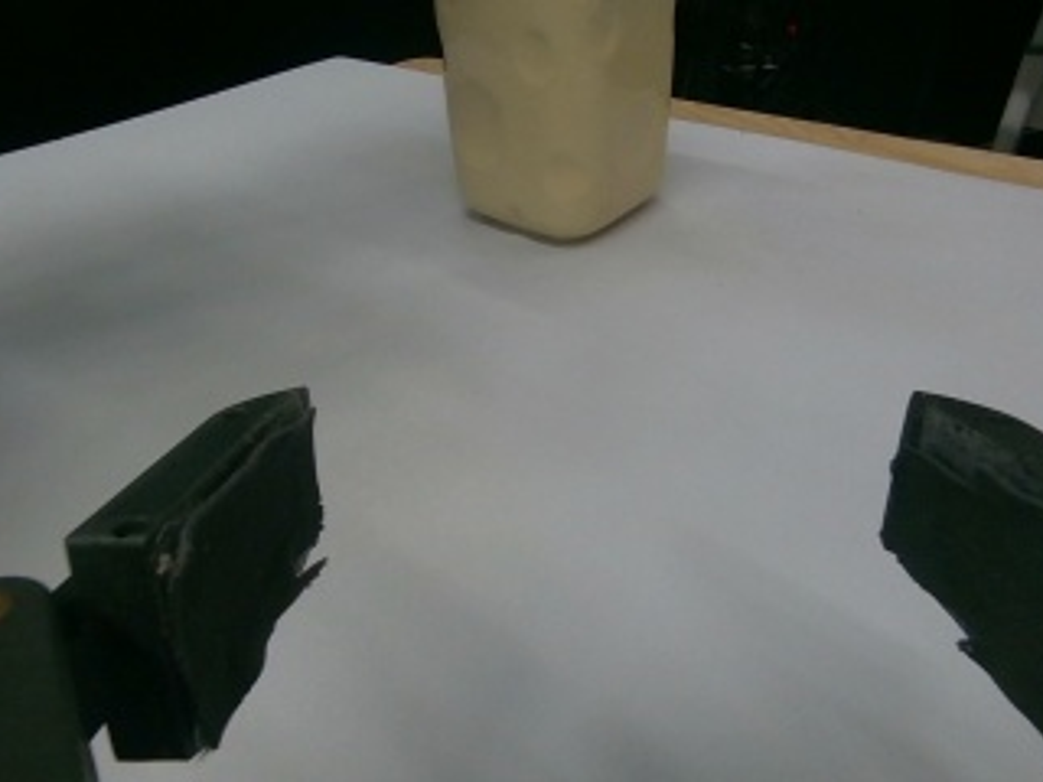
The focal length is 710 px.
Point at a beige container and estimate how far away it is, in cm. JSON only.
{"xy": [558, 63], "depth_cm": 26.9}
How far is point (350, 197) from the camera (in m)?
0.384
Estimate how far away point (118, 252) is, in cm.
34.8
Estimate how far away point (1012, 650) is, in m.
0.075
